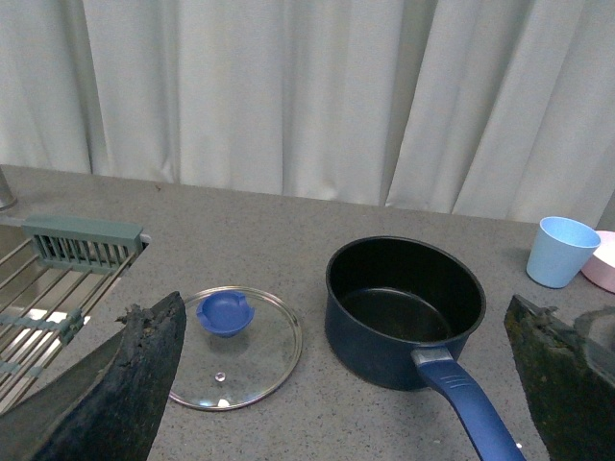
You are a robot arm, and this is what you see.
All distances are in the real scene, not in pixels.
Operator: How far is the spot at (x=365, y=445) to the spot at (x=441, y=186)? Reply in plain English.
Robot: Around 48.7 cm.
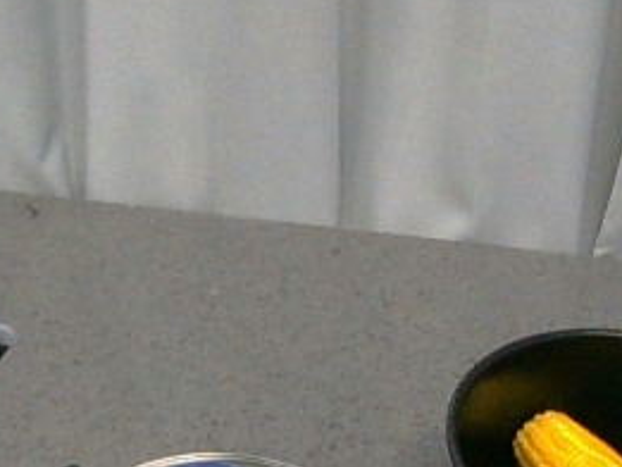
Operator: How far is the spot at (x=17, y=465) to the spot at (x=56, y=239)? Reply in plain English.
Robot: Around 24.8 cm.
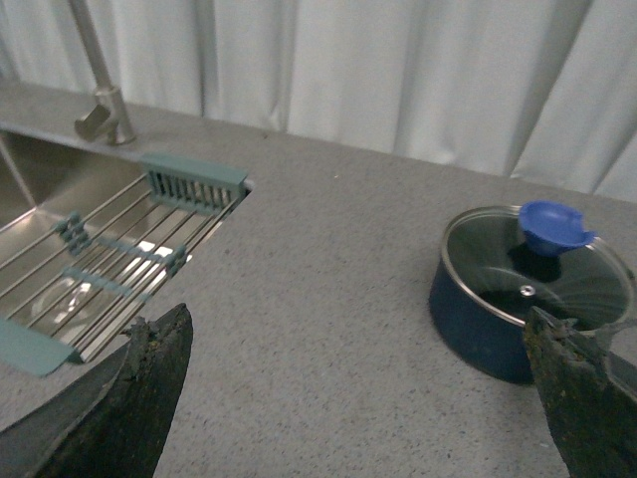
Operator: How far is the spot at (x=151, y=29) to the spot at (x=243, y=131)? Reply in plain English.
Robot: Around 24.4 cm.
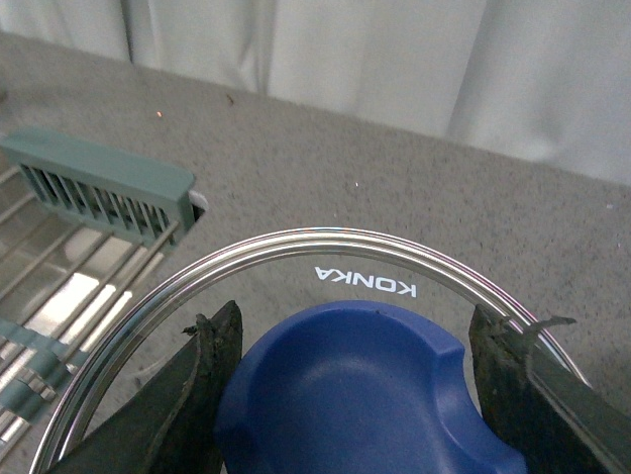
Operator: How far is the spot at (x=217, y=211) to the spot at (x=22, y=54)? Reply in plain English.
Robot: Around 39.7 cm.
